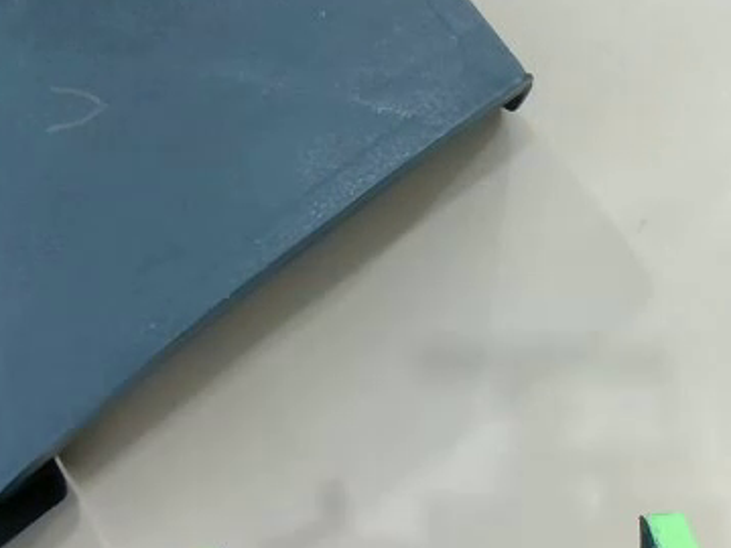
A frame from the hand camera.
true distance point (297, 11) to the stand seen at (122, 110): 6 centimeters
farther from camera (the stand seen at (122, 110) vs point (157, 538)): point (157, 538)
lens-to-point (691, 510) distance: 21 centimeters
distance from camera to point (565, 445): 23 centimeters
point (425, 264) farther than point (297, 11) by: 5 centimeters
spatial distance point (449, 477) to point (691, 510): 8 centimeters
